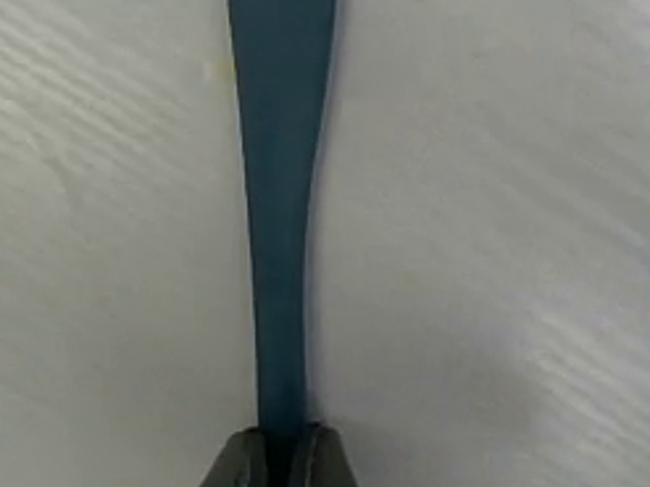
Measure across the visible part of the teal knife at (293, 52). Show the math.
Actual span ≈ 1.3 cm
Endpoints: (231, 57), (334, 49)
Span in the image = √((334 - 231)² + (57 - 49)²) = 103 px
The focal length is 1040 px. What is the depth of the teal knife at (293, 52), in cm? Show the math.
Depth = focal length × actual span / span in the image = 1040 × 1.3 / 103 = 13.1 cm
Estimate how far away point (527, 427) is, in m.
0.148
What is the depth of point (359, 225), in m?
0.138
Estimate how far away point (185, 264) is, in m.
0.142
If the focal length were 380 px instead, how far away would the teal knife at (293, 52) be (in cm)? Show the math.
Depth = focal length × actual span / span in the image = 380 × 1.3 / 103 = 4.8 cm
